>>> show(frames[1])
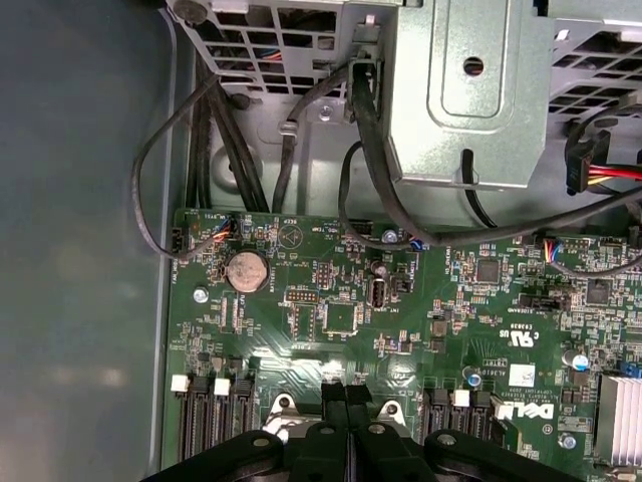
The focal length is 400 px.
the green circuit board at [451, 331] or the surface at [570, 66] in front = the surface at [570, 66]
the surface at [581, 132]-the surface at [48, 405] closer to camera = the surface at [48, 405]
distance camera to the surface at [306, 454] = 0.10 meters
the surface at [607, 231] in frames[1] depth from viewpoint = 0.21 meters
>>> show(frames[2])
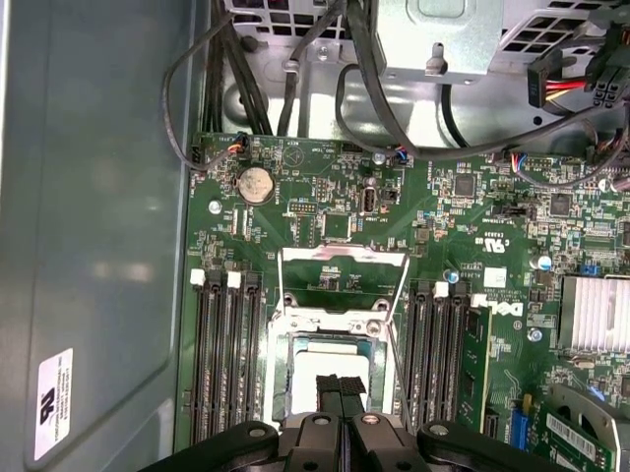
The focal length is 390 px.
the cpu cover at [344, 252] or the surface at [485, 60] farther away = the cpu cover at [344, 252]
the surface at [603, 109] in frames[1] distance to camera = 0.19 meters
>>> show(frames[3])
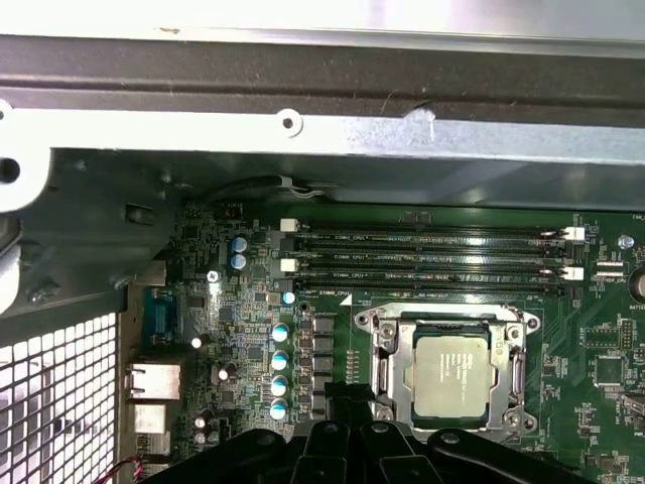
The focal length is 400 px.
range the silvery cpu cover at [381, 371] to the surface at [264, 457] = 0.13 meters
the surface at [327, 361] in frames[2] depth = 0.22 meters
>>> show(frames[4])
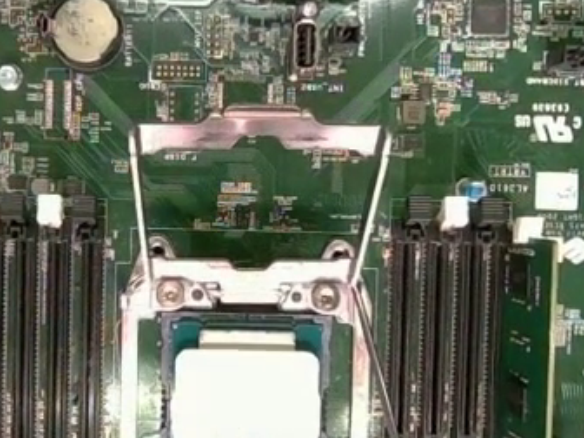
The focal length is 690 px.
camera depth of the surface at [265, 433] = 0.20 meters
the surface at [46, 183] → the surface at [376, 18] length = 0.11 meters
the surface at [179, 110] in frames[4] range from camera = 0.21 meters
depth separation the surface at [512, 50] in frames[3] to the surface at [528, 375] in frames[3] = 0.15 meters
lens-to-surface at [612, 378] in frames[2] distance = 0.23 meters
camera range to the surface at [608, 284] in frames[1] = 0.20 meters
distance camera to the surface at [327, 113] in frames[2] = 0.24 meters
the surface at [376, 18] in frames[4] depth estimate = 0.21 meters
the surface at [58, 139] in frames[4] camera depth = 0.20 meters
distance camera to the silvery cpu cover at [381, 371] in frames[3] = 0.21 meters
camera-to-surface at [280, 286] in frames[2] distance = 0.22 meters
